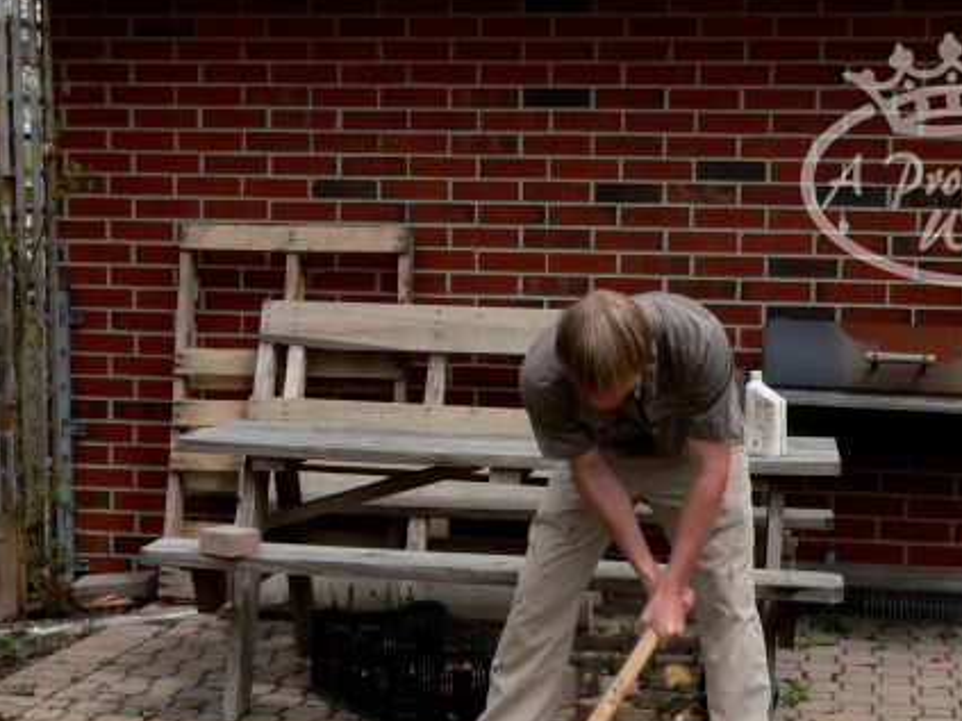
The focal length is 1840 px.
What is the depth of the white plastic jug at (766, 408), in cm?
648.4
